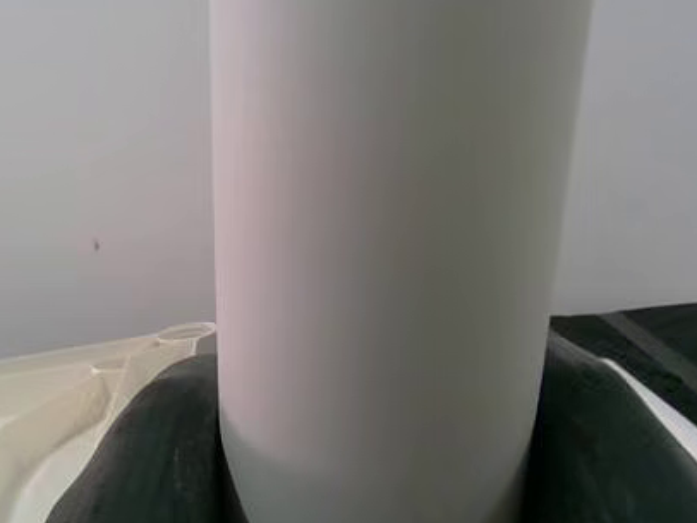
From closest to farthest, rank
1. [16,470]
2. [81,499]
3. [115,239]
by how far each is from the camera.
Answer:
[81,499]
[16,470]
[115,239]

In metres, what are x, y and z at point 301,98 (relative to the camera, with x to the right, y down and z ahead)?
(-0.004, -0.014, 0.059)

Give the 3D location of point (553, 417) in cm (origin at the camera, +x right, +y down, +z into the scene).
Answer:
(2.0, 1.6, 7.0)

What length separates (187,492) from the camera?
6.0cm

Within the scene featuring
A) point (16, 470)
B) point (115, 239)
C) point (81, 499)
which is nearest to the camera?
point (81, 499)

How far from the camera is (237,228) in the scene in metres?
0.07

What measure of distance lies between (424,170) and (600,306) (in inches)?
22.39

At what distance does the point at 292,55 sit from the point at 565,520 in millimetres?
48

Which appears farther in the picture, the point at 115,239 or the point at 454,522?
the point at 115,239

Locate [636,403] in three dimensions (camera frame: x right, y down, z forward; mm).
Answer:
(28, 14, 70)

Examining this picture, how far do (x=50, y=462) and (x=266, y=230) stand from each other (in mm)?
427

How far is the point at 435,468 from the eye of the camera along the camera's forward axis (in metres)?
0.06

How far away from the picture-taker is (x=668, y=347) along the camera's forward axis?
58.8 centimetres

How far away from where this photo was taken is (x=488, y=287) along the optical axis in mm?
62

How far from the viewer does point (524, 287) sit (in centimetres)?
6.4

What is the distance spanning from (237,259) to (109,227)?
55.6cm

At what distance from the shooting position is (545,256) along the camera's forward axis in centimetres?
6.6

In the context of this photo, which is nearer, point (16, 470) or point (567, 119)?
point (567, 119)

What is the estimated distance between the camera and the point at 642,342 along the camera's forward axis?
1.949 ft

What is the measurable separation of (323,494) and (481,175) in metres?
0.03

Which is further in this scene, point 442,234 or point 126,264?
point 126,264

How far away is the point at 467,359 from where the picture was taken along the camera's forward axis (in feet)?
0.20
